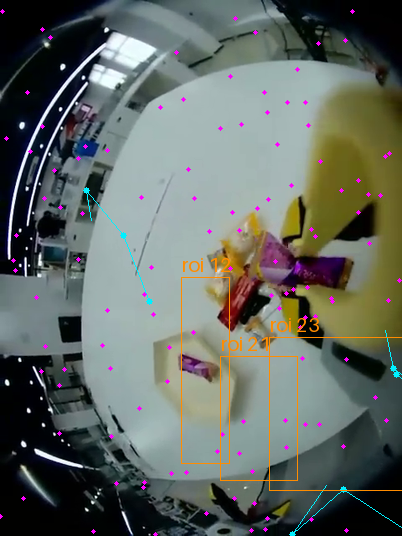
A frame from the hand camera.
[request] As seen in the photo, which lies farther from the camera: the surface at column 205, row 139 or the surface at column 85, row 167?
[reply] surface at column 85, row 167
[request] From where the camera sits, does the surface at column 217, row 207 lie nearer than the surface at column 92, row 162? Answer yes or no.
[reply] Yes
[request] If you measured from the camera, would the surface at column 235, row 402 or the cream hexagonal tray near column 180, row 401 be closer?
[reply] surface at column 235, row 402
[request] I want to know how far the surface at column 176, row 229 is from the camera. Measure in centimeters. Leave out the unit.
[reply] 36
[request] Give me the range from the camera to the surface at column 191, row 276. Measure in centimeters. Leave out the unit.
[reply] 32
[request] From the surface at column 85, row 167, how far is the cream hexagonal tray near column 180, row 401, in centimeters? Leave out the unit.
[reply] 241
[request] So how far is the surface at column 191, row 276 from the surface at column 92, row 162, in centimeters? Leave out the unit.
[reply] 214
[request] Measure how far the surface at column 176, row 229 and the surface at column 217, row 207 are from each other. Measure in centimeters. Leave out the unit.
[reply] 11
